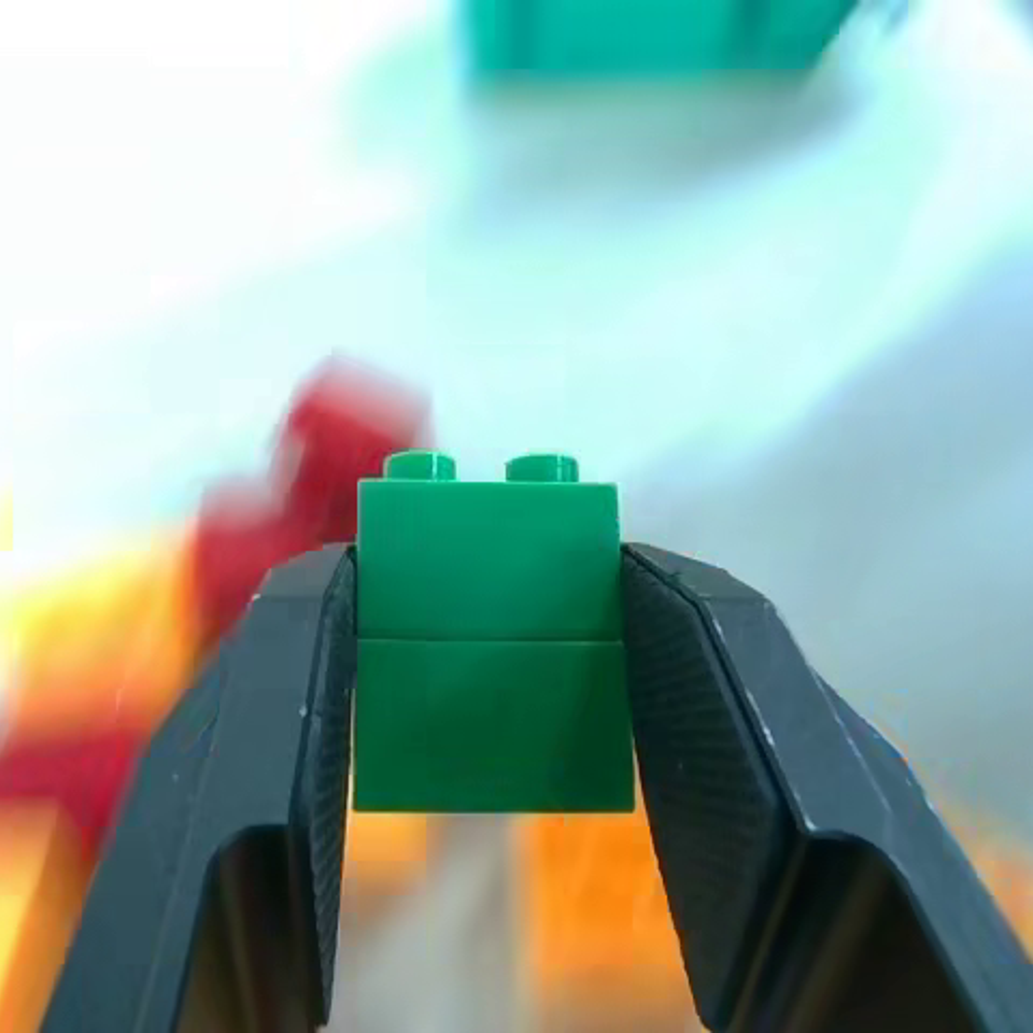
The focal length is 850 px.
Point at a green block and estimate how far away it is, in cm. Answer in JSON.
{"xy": [465, 726], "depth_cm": 9.2}
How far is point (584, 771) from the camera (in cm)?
9.0
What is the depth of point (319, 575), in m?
0.084
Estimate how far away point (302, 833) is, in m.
0.059
